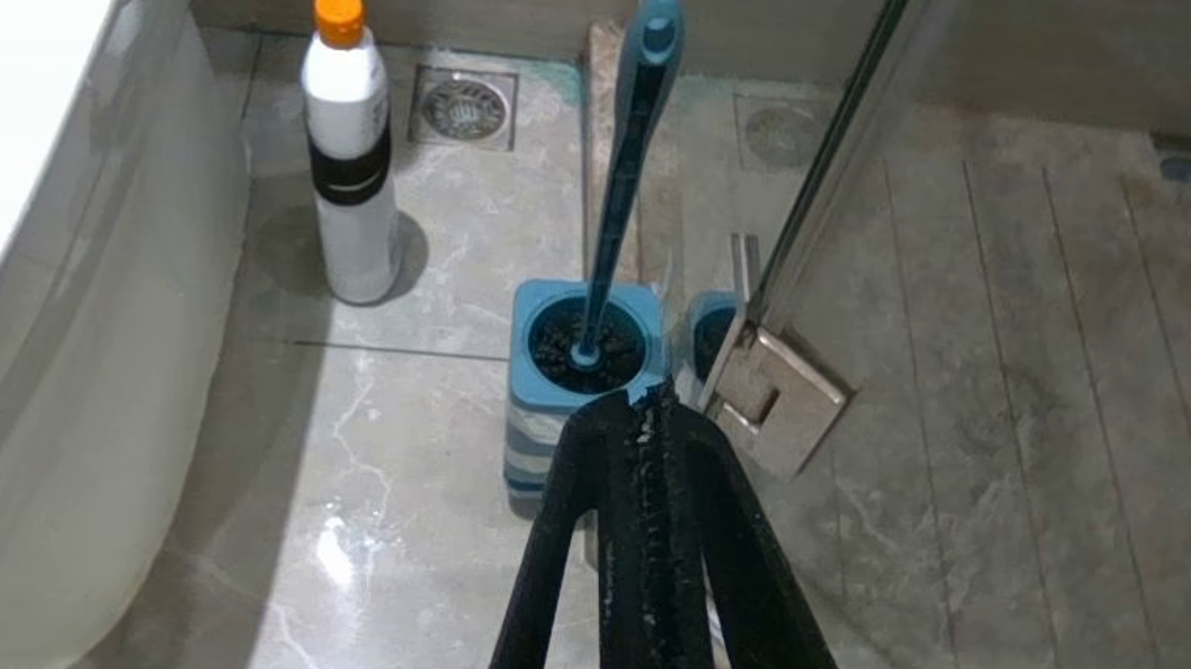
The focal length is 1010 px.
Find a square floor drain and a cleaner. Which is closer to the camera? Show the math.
Square floor drain: at (463, 102), depth ≈ 94.8 cm
Cleaner: at (343, 82), depth ≈ 65.2 cm
Comparison: 65.2 < 94.8
Closer: cleaner
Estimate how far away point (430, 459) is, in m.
0.787
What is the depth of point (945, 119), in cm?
32.8
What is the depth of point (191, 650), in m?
0.708
